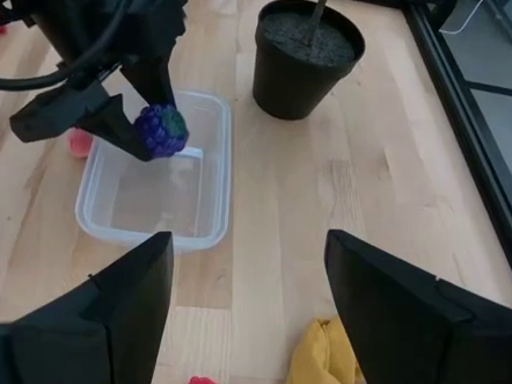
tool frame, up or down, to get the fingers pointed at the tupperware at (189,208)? down
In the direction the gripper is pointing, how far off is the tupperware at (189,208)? 9.4 inches
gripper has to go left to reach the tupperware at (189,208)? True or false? true
